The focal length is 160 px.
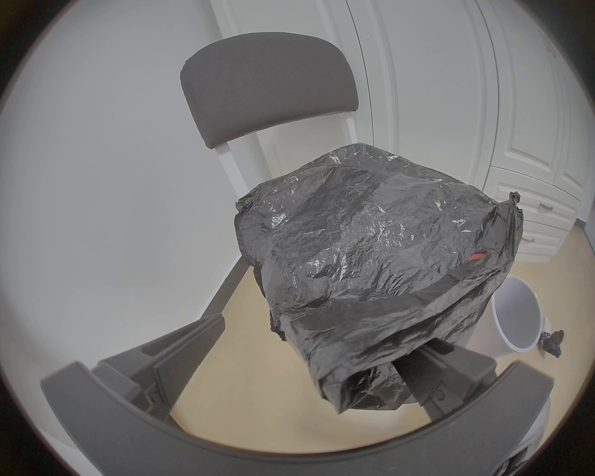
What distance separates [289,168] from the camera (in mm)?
592

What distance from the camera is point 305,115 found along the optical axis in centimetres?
28.5

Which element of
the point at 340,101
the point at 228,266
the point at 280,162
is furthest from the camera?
the point at 228,266

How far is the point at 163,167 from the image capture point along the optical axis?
403 mm

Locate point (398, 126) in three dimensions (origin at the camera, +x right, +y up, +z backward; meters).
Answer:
(0.290, 0.321, -0.350)

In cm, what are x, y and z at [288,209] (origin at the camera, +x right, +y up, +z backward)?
(-1.5, 5.4, -28.5)

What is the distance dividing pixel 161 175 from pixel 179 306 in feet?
1.575

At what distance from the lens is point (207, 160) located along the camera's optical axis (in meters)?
0.547

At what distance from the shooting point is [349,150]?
342 millimetres

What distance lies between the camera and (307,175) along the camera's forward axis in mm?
309

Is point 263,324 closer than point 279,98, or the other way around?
point 279,98

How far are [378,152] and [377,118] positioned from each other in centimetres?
15.2

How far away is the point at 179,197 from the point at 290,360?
0.697 m

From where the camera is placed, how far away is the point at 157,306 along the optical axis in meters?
0.425

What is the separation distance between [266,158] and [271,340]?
2.351 ft

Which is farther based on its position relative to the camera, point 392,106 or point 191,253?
point 191,253

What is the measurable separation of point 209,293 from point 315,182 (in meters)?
0.645

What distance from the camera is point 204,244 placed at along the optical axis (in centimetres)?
60.0

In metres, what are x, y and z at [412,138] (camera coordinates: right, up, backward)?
(0.336, 0.293, -0.355)

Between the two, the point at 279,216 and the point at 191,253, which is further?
the point at 191,253

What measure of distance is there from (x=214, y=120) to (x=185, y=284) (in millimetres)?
574

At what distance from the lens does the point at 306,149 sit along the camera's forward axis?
20.00 inches

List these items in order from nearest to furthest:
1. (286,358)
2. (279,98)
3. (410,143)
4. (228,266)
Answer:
(279,98) → (410,143) → (286,358) → (228,266)
